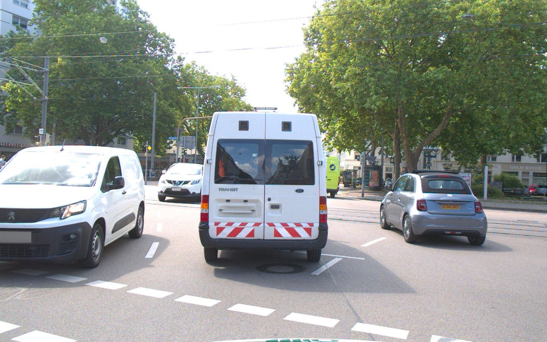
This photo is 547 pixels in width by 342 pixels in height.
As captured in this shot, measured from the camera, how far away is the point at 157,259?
7.55 metres

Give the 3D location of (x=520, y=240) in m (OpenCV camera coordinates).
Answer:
(5.70, 1.62, 10.79)

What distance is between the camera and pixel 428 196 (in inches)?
380

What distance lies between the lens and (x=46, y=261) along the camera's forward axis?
6.88m

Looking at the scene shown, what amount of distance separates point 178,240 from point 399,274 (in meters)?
4.64

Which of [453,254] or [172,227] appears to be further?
[172,227]

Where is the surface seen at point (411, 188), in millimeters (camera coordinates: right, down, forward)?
(3084, 450, 10592)

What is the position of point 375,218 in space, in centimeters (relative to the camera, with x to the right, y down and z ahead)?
(321, 157, 1516)

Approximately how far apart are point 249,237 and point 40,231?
2.90 m

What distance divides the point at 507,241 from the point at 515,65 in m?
24.3

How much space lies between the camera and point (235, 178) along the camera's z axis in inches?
361

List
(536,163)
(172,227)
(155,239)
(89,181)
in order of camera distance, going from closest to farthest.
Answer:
(89,181), (155,239), (172,227), (536,163)

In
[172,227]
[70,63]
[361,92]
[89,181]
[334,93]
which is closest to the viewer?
[89,181]

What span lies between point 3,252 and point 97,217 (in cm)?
129

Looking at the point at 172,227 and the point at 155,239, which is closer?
the point at 155,239

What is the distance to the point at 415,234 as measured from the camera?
974 centimetres

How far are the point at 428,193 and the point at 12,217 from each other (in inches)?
299

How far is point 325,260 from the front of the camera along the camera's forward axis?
22.8 ft

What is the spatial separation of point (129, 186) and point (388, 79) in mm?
26696

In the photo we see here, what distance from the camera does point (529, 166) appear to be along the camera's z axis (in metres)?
78.3

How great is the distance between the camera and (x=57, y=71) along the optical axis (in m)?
46.7

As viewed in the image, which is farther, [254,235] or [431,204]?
[431,204]

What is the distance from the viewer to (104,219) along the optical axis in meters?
7.14
